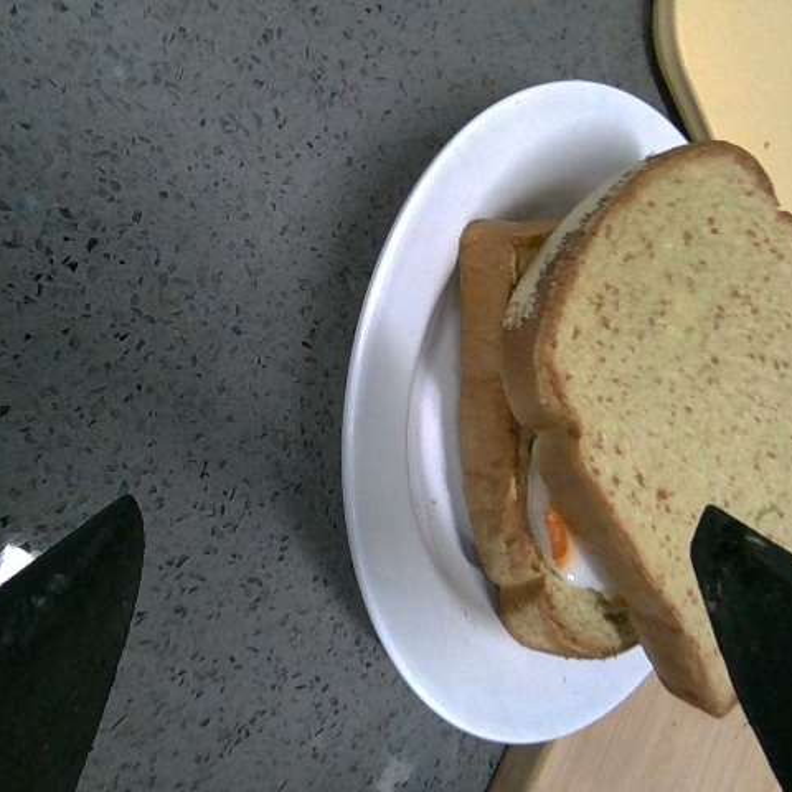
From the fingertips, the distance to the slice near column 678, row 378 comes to 0.096 meters.
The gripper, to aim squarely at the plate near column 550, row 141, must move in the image up.
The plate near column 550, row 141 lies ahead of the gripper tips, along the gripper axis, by 0.110 meters.
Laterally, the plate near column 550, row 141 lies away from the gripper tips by 0.043 meters right.
